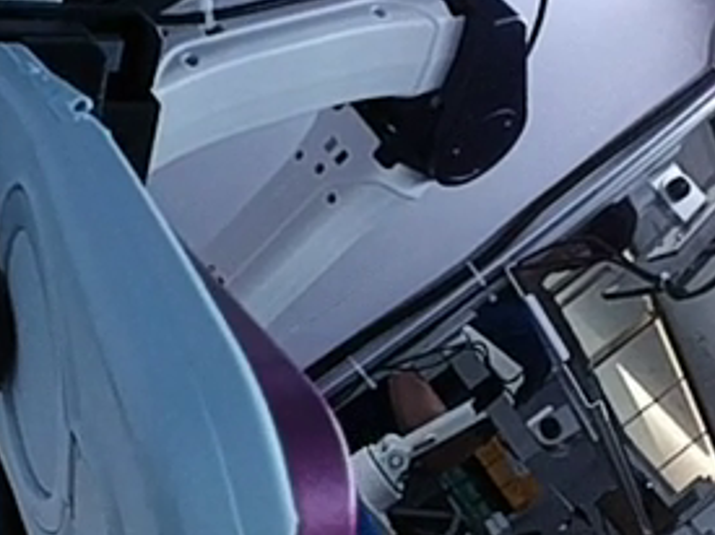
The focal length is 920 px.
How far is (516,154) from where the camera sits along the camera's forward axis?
86.1 cm

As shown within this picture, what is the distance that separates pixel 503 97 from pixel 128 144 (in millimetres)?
299

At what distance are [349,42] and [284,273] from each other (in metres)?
0.177

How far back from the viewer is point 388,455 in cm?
151.1

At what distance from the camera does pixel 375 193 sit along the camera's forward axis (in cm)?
52.0

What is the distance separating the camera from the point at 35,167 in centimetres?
12.4

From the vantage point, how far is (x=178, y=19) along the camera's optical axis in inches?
13.86

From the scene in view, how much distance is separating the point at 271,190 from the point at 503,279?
1.335ft

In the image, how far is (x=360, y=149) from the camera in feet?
1.687

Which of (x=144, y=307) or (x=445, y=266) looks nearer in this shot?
(x=144, y=307)

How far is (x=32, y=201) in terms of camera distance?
0.412 feet

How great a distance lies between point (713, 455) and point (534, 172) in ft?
17.533

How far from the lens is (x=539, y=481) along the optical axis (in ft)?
13.297

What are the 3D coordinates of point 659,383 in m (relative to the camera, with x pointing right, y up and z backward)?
(1.866, -0.727, -5.469)

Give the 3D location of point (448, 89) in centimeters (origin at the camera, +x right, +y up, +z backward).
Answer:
(4.8, 9.2, -47.2)

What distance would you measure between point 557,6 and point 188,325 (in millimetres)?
769

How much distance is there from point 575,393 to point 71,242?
0.819 metres

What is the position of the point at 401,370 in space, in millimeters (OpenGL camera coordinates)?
(44, -101, -903)

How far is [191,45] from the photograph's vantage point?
0.359m
